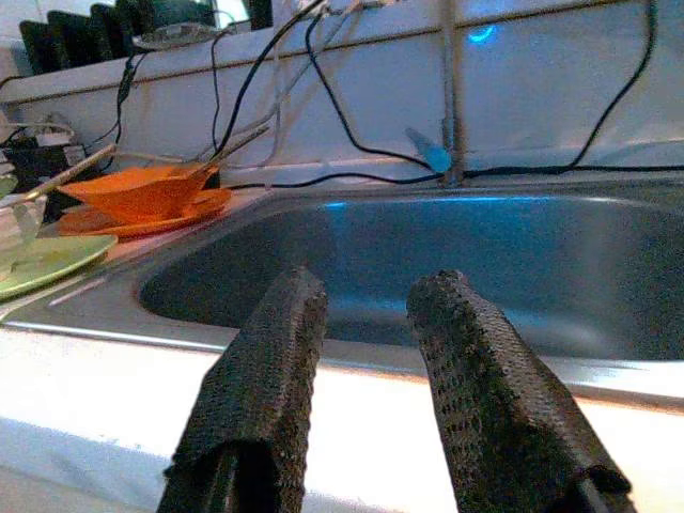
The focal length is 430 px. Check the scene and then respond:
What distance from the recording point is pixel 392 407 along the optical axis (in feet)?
0.527

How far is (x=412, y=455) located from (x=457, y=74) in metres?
0.502

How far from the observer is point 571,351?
0.462 meters

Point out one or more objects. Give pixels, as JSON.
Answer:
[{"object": "sink", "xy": [481, 267]}]

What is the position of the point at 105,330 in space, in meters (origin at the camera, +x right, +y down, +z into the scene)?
(-0.140, 0.048, 0.251)

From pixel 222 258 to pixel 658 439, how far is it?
1.327 ft

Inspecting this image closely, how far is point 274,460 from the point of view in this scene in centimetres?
5.8

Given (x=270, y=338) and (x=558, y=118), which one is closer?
(x=270, y=338)

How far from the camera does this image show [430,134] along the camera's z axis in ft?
1.858

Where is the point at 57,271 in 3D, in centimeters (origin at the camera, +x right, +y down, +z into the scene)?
(-23.7, 1.9, 35.3)

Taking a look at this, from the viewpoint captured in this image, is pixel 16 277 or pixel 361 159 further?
pixel 361 159

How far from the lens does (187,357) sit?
215mm

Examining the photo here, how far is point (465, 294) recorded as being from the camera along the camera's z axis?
3.34 inches

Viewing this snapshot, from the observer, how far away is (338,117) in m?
0.601

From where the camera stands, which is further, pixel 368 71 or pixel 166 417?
pixel 368 71

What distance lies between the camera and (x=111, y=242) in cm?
40.8

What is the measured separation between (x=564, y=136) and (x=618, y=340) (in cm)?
24.9

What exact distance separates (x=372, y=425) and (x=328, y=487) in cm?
2.9
